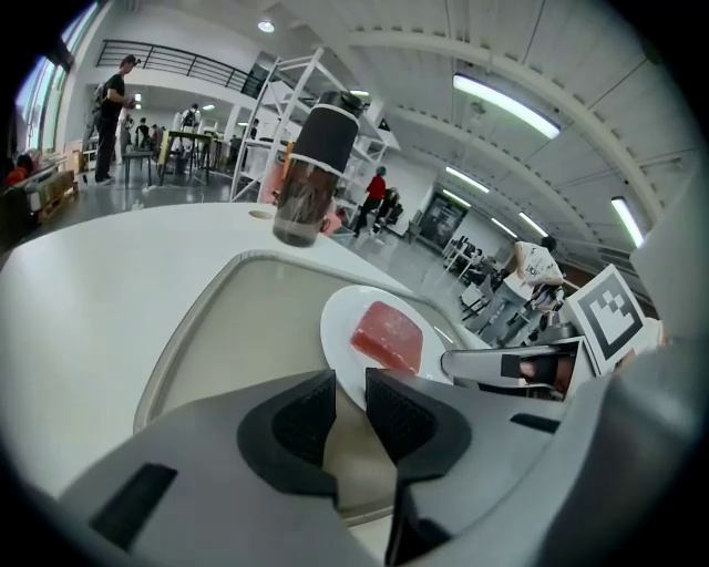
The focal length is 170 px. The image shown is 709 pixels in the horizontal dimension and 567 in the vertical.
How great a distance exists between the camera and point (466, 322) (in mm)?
2297

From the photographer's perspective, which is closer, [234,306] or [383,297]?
[234,306]

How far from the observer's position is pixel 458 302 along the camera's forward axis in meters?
2.94

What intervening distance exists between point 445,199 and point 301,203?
5815 millimetres

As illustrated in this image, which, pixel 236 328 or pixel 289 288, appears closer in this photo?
pixel 236 328

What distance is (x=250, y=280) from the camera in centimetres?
16.7

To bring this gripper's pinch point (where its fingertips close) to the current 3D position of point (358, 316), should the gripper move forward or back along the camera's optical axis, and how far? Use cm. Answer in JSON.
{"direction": "forward", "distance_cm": 5.2}

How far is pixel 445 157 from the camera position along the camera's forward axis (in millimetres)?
3317

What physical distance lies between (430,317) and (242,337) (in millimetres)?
271

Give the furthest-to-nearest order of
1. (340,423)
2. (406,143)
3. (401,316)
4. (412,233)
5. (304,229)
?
(412,233) → (406,143) → (304,229) → (401,316) → (340,423)

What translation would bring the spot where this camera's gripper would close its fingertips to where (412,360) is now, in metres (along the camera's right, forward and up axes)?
(0.046, 0.029, -0.015)

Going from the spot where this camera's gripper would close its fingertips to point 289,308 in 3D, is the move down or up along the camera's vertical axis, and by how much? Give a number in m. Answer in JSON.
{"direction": "up", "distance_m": 0.030}

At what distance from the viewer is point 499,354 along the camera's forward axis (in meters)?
0.10

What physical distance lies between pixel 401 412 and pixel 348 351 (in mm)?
72

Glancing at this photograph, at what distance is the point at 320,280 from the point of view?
0.23 m

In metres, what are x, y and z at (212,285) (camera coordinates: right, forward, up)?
(-0.136, 0.134, 0.000)

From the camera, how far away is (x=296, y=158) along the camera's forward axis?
0.20 m

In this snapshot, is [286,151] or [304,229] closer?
[304,229]

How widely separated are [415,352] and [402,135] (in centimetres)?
510.0

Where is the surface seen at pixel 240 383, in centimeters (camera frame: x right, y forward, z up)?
(-7.3, 8.9, -6.5)

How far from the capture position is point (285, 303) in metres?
0.16

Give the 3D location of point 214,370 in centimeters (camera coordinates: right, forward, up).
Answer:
(-9.2, 8.6, -5.7)

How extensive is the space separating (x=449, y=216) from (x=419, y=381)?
5.86 meters

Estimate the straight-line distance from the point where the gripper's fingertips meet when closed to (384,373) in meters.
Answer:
0.02

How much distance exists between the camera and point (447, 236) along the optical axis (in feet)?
15.75

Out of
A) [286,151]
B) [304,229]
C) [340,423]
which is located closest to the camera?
[340,423]

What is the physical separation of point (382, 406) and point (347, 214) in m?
3.39
